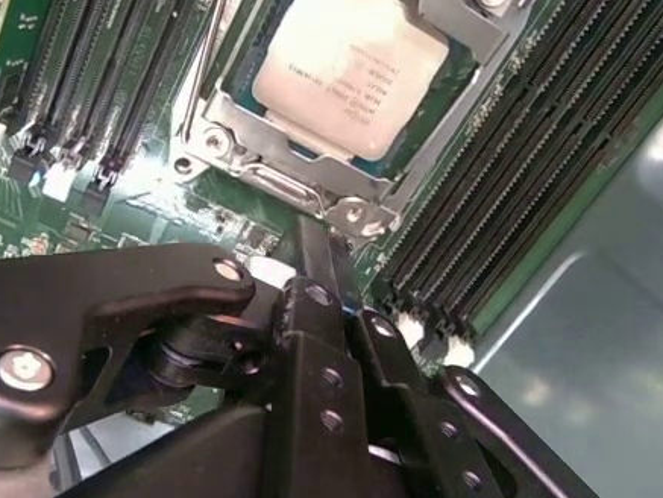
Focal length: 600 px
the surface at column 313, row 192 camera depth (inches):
7.2
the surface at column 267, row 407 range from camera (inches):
3.4
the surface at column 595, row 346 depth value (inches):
6.9
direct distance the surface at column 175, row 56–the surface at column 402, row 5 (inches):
2.5
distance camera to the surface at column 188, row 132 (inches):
6.8
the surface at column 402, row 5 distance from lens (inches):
6.4
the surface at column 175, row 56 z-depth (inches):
6.5
